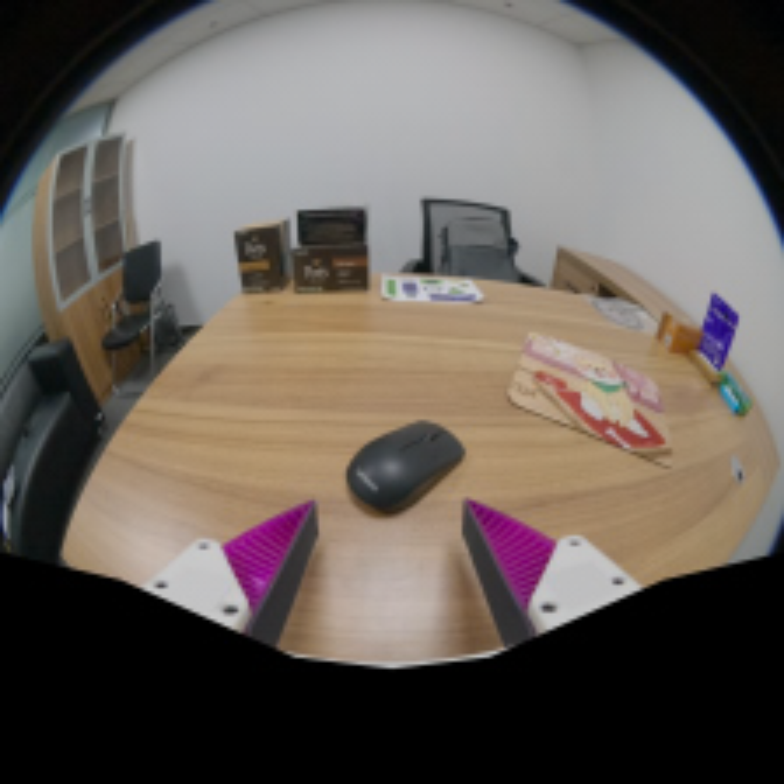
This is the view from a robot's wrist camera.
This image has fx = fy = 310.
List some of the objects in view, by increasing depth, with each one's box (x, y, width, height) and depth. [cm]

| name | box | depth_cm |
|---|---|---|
| black computer mouse | [346, 420, 120, 91] | 22.9 |
| cartoon mouse pad | [508, 332, 164, 134] | 34.2 |
| black cardboard box | [298, 206, 70, 39] | 50.4 |
| black cardboard box | [234, 220, 56, 74] | 52.4 |
| black cardboard box | [290, 245, 81, 49] | 54.0 |
| white printed paper | [382, 276, 101, 28] | 58.9 |
| black office chair | [402, 200, 140, 87] | 113.2 |

